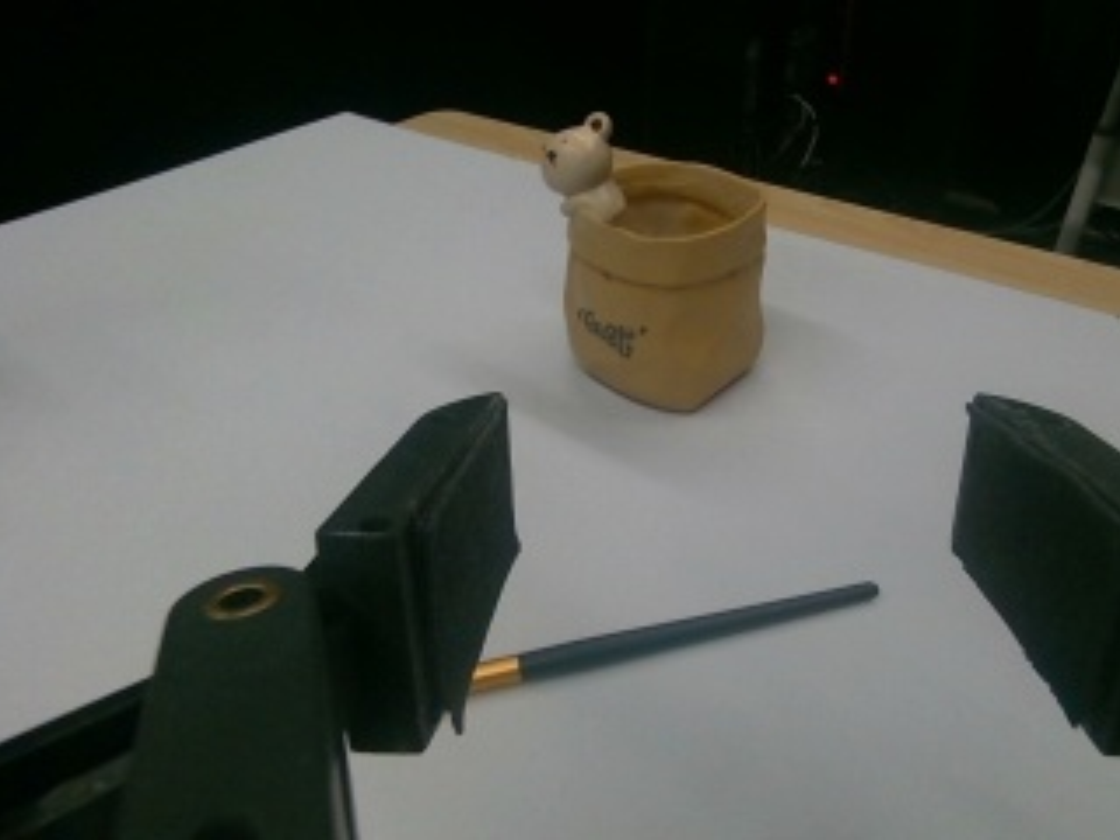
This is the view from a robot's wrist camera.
Depth-wise, which is further back, the small tan pot or the dark-handled brush?
=> The small tan pot
How wide should I open the fingers to get around the small tan pot?
=> About 0.075 m
Quick check: how far is the small tan pot at pixel (663, 285) from the dark-handled brush at pixel (701, 631)?
=> About 0.121 m
